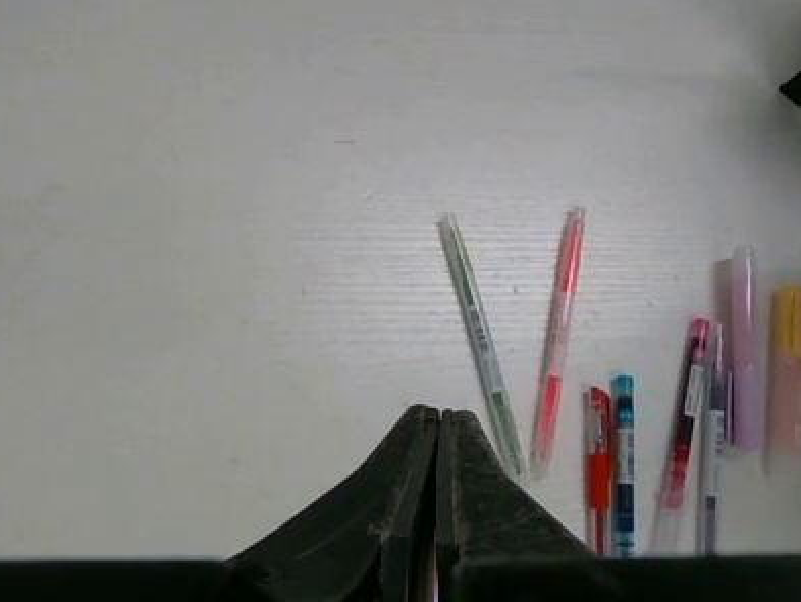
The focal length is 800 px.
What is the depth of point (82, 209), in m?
0.392
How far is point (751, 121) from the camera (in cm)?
50.5
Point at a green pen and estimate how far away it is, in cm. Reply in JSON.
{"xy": [482, 347], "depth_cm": 42.4}
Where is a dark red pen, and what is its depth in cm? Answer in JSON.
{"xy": [689, 407], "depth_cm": 44.8}
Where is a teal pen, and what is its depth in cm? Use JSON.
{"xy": [622, 443], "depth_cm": 43.4}
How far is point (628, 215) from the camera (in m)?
0.469
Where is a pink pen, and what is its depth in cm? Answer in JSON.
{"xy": [557, 335], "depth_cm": 43.5}
